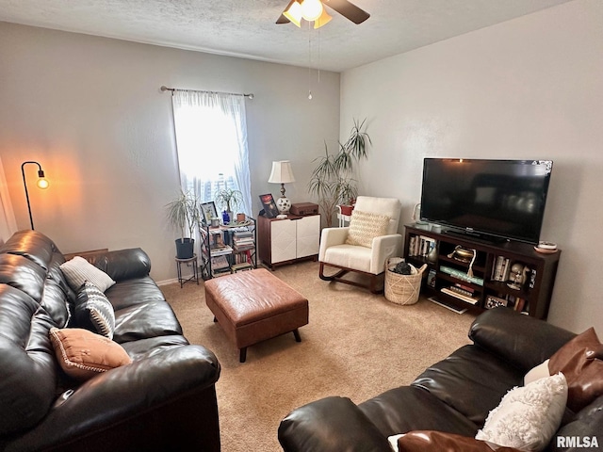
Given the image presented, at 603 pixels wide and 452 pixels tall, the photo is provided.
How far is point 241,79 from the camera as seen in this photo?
3684mm

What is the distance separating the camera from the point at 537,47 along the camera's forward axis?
2459 mm

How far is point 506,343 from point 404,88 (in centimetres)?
293

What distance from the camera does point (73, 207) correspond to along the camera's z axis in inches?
119

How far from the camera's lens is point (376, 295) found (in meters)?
3.31

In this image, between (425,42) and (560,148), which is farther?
(425,42)

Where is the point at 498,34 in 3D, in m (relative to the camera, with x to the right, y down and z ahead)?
(1.68, -1.63, 2.66)

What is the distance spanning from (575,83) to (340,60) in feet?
7.71

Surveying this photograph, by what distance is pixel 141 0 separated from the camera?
2168 millimetres

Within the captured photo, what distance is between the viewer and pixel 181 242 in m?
3.41

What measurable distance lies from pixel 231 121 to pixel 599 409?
3.67m

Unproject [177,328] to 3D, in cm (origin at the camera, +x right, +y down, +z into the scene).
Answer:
(-77, 64, 195)

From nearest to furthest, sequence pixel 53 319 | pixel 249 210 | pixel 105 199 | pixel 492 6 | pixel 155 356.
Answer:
pixel 155 356
pixel 53 319
pixel 492 6
pixel 105 199
pixel 249 210

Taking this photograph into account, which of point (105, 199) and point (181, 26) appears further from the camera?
point (105, 199)

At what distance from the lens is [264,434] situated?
5.48 feet

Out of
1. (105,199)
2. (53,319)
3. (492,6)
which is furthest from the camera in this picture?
(105,199)

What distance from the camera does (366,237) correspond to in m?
3.57

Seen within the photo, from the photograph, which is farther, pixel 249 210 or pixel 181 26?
pixel 249 210

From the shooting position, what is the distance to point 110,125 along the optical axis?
10.0 ft

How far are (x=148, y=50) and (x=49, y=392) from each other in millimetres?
3146

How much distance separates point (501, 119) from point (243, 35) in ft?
8.02

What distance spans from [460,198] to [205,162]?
272cm

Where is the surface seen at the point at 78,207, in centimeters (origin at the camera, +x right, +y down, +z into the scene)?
(-217, -18, 304)
